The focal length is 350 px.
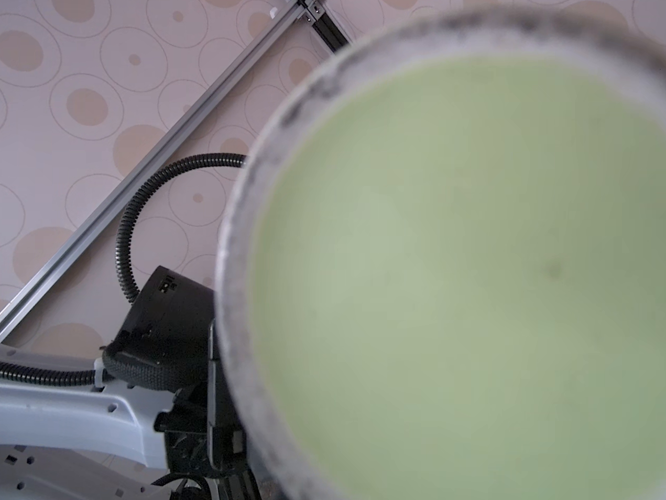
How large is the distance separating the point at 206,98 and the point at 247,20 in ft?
0.604

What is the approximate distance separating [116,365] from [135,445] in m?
0.076

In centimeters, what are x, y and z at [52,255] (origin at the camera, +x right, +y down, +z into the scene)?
(-47.3, 0.7, 62.3)

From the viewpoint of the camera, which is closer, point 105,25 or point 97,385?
point 97,385

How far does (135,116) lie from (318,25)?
0.407 meters

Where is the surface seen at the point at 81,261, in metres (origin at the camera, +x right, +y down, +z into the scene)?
(-0.436, 0.016, 0.639)

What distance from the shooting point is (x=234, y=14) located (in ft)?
2.266

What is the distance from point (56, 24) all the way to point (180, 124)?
0.225m

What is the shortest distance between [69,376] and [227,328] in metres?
0.282

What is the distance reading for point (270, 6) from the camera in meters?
0.717

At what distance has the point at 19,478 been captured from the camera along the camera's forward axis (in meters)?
0.332

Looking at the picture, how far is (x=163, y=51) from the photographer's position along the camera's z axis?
65.0 cm

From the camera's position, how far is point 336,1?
696 mm

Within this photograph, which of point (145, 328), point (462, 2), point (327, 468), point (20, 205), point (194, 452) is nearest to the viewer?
point (327, 468)

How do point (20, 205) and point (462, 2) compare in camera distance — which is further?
point (20, 205)

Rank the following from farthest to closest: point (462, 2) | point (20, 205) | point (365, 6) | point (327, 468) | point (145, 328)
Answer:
1. point (365, 6)
2. point (20, 205)
3. point (462, 2)
4. point (145, 328)
5. point (327, 468)

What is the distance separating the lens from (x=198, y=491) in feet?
1.519

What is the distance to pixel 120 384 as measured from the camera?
26.1cm

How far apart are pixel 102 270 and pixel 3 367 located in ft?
1.396

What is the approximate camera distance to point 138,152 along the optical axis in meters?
0.656

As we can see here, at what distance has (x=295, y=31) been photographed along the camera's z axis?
0.741m

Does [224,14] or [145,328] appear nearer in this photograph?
[145,328]

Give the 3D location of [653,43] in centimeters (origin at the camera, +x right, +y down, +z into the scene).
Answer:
(40.1, -24.1, 40.4)
